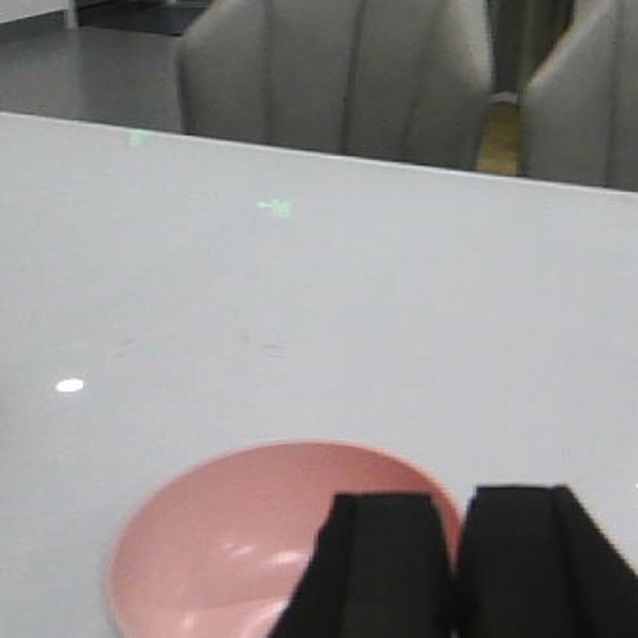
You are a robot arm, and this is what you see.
Is 20 inches more than the distance from the fingertips to the pink bowl at pixel x=207, y=561?
=> yes
